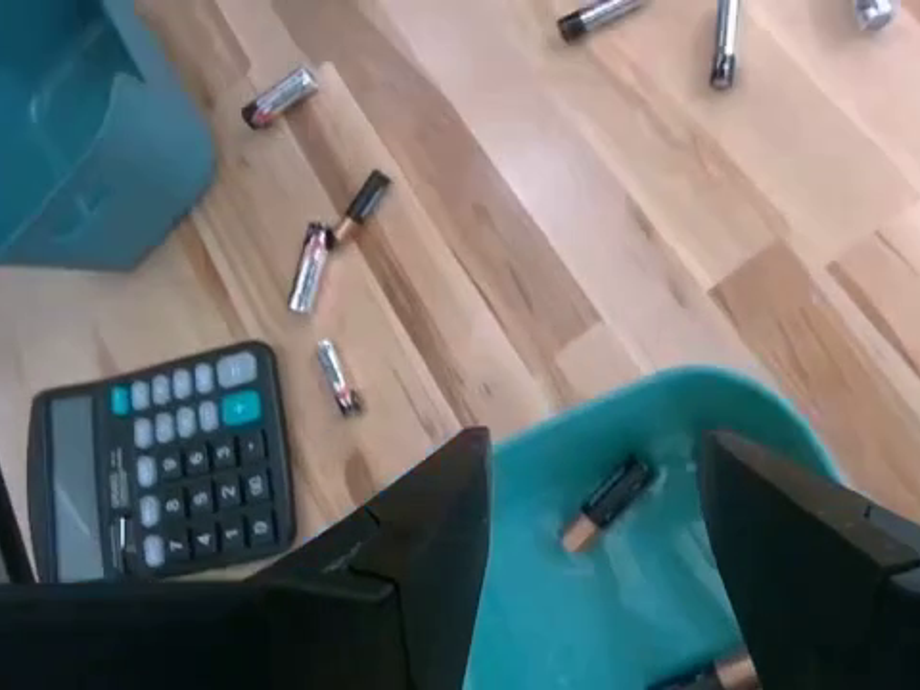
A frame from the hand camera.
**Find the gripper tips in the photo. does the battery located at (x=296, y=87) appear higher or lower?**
higher

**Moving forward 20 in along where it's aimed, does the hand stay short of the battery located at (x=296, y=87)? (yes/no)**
no

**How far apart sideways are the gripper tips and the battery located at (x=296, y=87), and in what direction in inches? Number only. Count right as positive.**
-6.2

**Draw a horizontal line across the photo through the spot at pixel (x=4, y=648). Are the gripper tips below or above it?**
above

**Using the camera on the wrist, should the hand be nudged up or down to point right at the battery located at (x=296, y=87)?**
up

